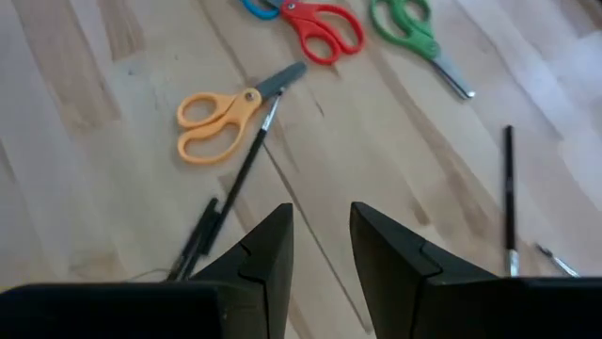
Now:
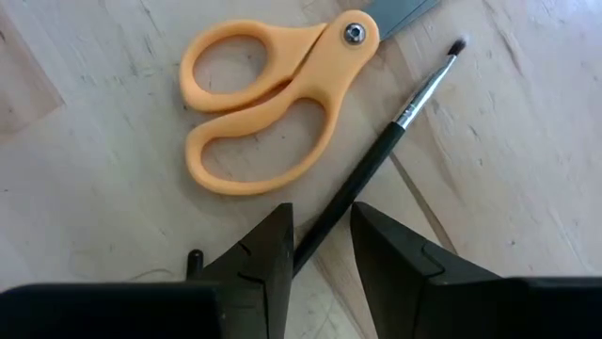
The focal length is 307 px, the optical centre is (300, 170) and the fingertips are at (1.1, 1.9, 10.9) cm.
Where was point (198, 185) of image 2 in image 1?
[182, 159]
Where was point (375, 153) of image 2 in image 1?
[256, 143]
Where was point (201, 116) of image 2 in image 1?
[185, 129]
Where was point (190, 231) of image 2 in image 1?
[176, 181]
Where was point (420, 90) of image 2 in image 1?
[269, 113]
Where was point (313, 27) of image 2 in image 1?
[233, 94]
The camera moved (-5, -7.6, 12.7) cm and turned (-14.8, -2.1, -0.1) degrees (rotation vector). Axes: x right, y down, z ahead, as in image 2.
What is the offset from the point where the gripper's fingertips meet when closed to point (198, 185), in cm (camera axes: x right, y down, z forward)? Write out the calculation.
Same point in image 1: (182, 159)
Lens distortion: small
With the camera's turn undone = (182, 159) rotated by (14.8, 2.1, 0.1) degrees = (190, 78)
Parallax in y = 78 − 185 = -107 px
Pixels from centre = 78 − 170 = -92 px
Depth = (focal length × move down − pixels from centre × move ahead) ÷ parallax = (307 × (-7.6) − (-92) × 12.7) ÷ (-107) = (-2333.2 − (-1168.4)) ÷ (-107) = -1164.8 ÷ (-107) = 10.9 cm
Right of the camera = (x − centre x) × depth ÷ focal length = (198 − 300) × 10.9 ÷ 307 = -3.6 cm
Down from the camera = (y − centre y) × depth ÷ focal length = (185 − 170) × 10.9 ÷ 307 = 0.5 cm
From the fingertips = (right, down, depth) − fingertips = (-3.6, 0.5, 10.9) − (1.1, 1.9, 10.9) = (-4.7, -1.4, 0.0) cm
Between the fingers? maybe
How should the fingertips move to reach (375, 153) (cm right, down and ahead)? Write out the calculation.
Same point in image 1: (256, 143)
Lens distortion: small
With the camera's turn undone = (256, 143) rotated by (14.8, 2.1, 0.1) degrees = (265, 60)
Parallax in x = 265 − 375 = -110 px
Pixels from centre = 265 − 300 = -35 px
Depth = (focal length × move right − pixels from centre × move ahead) ÷ parallax = (307 × (-5) − (-35) × 12.7) ÷ (-110) = (-1535 − (-444.5)) ÷ (-110) = -1090.5 ÷ (-110) = 9.9 cm
Right of the camera = (x − centre x) × depth ÷ focal length = (375 − 300) × 9.9 ÷ 307 = 2.4 cm
Down from the camera = (y − centre y) × depth ÷ focal length = (153 − 170) × 9.9 ÷ 307 = -0.5 cm
From the fingertips = (right, down, depth) − fingertips = (2.4, -0.5, 9.9) − (1.1, 1.9, 10.9) = (1.3, -2.4, -1.0) cm
Between the fingers? no
